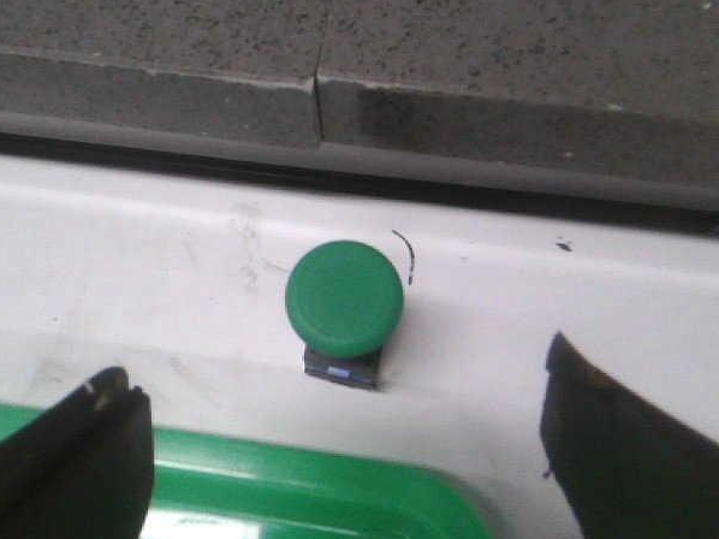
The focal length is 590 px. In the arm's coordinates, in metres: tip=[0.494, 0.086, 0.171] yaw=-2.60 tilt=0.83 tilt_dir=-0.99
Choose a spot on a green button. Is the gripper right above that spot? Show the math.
Green button: at (344, 300)
Spot straight below the gripper: (360, 466)
Offset right in the picture ~ -0.001 m
Offset up in the picture ~ 0.044 m
Picture right, in the arm's axes = (cos(yaw), sin(yaw)) = (cos(-2.60), sin(-2.60)) = (-0.857, -0.516)
Picture up, in the arm's axes = (-sin(yaw), cos(yaw)) = (0.516, -0.857)
Move = offset right * picture right + offset up * picture up = -0.001 * (-0.857, -0.516) + 0.044 * (0.516, -0.857) = (0.024, -0.037) m
Target = tip + move = (0.494, 0.086) + (0.024, -0.037) = (0.518, 0.049) m
Distance to move = sqrt(0.024**2 + (-0.037)**2) = 0.044 m
Lined up (within 0.02 m)? 0.044 >= 0.02, so no
